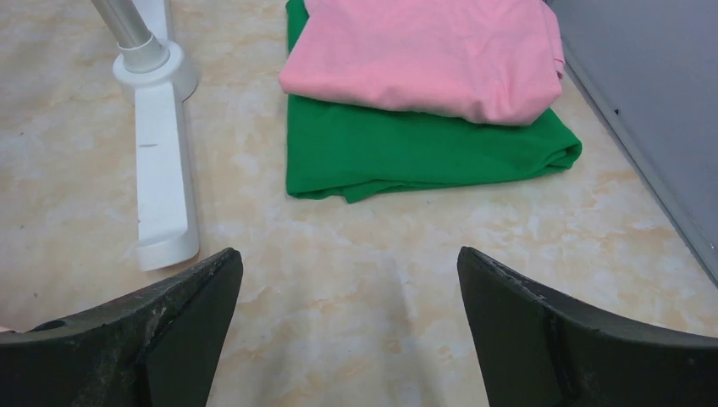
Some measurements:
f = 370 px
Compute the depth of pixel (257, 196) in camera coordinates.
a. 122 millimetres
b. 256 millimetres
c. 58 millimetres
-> b. 256 millimetres
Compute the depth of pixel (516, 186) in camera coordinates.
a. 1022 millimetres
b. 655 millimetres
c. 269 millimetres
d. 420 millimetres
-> c. 269 millimetres
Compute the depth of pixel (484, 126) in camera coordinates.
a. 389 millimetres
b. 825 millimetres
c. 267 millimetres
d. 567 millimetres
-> c. 267 millimetres
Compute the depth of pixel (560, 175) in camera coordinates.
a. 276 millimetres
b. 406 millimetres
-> a. 276 millimetres
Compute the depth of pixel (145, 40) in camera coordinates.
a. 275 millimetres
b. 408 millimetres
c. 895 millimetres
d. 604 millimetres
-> a. 275 millimetres
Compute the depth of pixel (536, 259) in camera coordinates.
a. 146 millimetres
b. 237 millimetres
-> b. 237 millimetres
